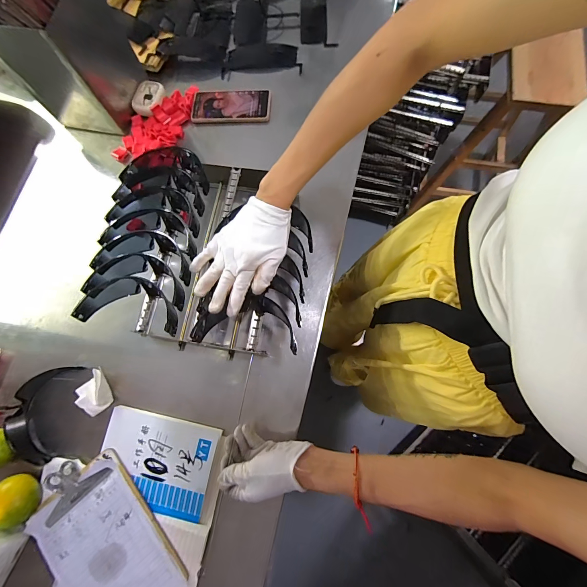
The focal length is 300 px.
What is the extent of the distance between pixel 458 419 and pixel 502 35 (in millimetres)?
370

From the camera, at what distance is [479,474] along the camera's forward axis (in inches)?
12.38

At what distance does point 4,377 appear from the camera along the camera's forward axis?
0.51 m

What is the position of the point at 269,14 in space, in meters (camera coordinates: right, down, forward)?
(-0.055, -0.649, 0.689)

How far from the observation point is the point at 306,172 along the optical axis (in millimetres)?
360

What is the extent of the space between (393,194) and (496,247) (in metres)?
1.02

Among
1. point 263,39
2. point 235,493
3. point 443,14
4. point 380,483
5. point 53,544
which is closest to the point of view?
point 443,14

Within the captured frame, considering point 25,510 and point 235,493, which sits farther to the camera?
point 25,510

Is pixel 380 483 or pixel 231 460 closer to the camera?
pixel 380 483

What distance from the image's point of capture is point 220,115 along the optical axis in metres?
0.60

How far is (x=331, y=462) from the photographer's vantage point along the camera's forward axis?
0.36 m

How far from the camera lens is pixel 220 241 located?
41.4cm

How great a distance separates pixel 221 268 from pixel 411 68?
304 millimetres

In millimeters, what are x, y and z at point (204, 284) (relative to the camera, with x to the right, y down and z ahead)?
(-123, -13, 406)

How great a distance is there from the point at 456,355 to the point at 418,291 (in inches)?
3.16

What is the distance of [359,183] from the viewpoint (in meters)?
1.19

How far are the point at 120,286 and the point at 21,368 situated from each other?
0.849 feet

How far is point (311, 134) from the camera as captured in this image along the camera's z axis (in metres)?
0.34

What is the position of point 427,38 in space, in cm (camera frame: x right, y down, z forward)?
(11.7, -22.3, 25.9)

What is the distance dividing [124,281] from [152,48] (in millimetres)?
564

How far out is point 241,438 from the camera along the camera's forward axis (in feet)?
1.31

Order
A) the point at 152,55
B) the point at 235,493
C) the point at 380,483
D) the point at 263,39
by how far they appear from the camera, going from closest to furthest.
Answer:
the point at 380,483
the point at 235,493
the point at 152,55
the point at 263,39

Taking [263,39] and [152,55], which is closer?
[152,55]
